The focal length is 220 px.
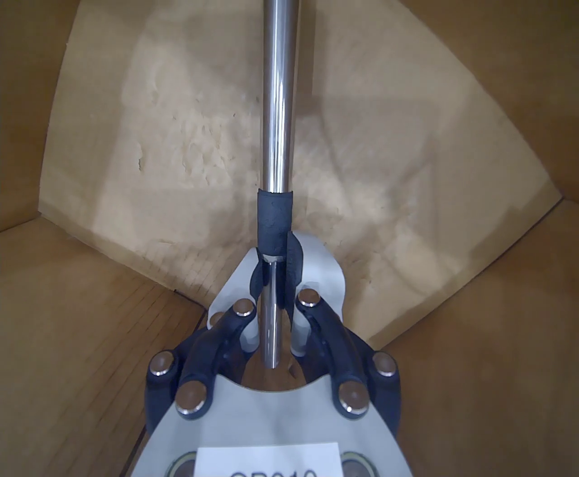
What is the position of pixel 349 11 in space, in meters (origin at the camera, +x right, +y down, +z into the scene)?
(0.031, -0.101, 0.092)

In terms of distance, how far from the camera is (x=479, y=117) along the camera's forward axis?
106mm

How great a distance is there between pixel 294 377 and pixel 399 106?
0.205 metres

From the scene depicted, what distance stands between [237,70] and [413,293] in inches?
7.08

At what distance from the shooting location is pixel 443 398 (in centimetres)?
12.2

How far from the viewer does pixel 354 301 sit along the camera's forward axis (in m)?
0.163

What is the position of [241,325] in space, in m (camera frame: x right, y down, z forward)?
(-0.015, 0.033, 0.078)

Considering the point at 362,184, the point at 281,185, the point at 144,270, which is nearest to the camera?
the point at 281,185

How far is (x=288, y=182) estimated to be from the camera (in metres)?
0.098

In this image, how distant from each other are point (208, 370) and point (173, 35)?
14.6cm

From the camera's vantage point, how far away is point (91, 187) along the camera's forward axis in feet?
0.450

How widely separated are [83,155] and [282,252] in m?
0.136

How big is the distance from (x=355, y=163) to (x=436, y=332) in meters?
0.132

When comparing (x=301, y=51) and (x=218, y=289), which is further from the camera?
(x=218, y=289)

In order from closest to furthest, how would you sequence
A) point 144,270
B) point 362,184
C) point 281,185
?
point 281,185, point 362,184, point 144,270

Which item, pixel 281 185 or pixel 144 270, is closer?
pixel 281 185

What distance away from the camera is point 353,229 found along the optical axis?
139mm

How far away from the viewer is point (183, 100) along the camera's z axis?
0.113 m

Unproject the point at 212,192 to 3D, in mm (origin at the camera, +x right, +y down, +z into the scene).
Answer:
(-43, -25, 134)

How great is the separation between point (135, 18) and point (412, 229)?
0.625 feet

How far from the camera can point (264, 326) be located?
12.6 centimetres

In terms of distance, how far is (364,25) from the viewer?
3.70 inches
